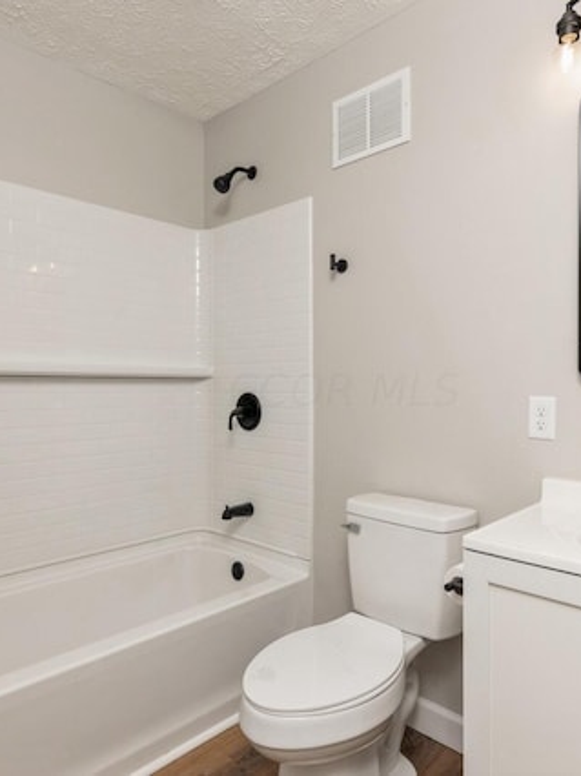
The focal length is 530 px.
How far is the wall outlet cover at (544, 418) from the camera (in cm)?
155.6
